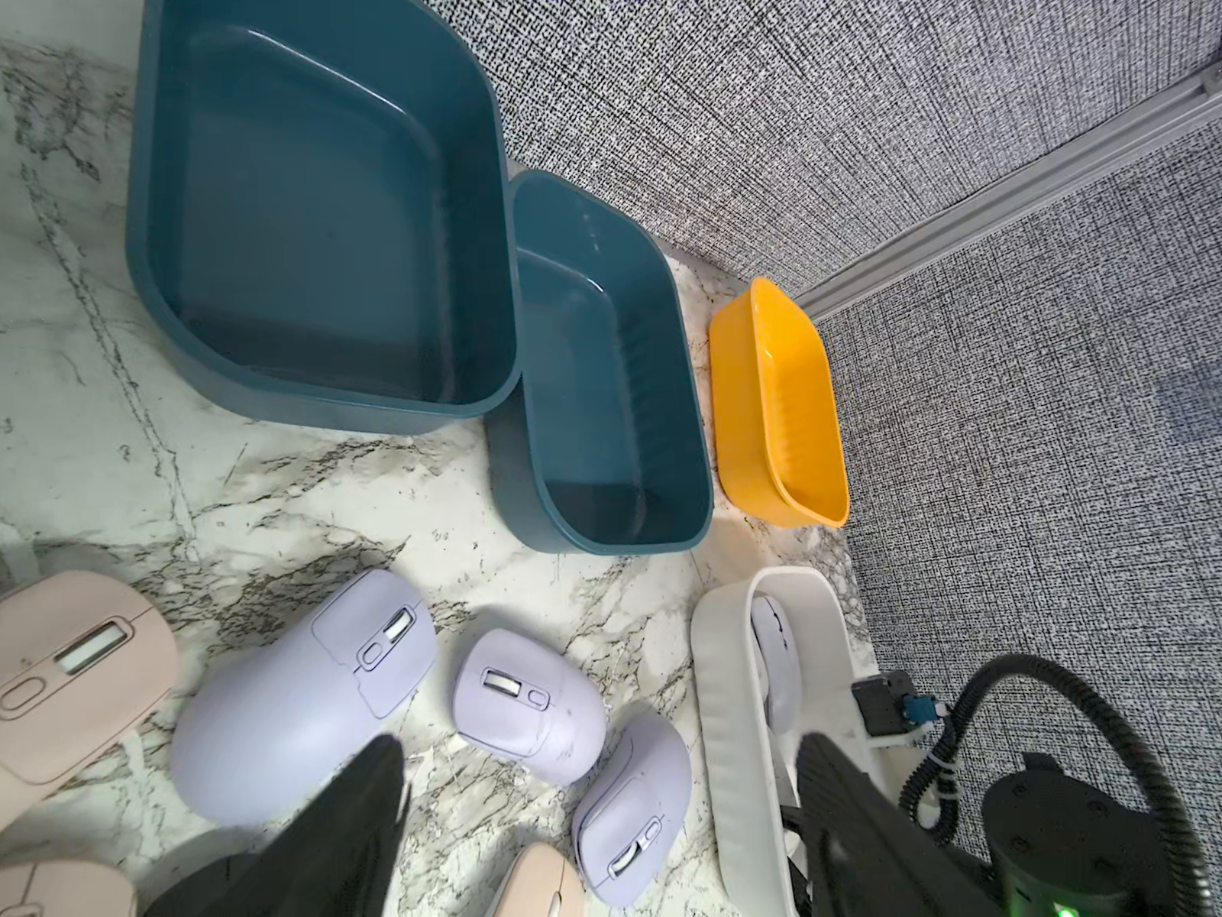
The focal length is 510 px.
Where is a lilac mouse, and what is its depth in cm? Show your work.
Position in the image: (633, 807)
Opposite edges: (592, 784), (676, 835)
Size in the image = sqrt((676 - 592)**2 + (835 - 784)**2) = 98 px
Real size ~ 5.8 cm
Depth = focal length * real size / size in the image = 510 * 5.8 / 98 = 30.2 cm
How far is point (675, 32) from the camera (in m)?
0.380
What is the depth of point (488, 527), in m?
0.313
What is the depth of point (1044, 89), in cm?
48.4
